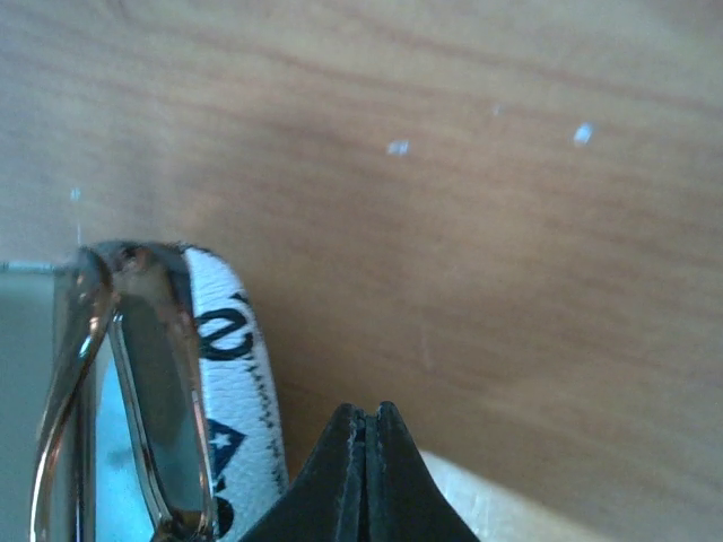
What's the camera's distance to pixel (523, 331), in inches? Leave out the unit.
3.4
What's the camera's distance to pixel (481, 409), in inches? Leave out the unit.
3.6
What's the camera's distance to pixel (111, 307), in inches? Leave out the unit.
3.7
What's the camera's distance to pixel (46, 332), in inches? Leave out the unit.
4.0
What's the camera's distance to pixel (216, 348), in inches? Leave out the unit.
3.3
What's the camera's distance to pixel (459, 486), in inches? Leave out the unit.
3.7
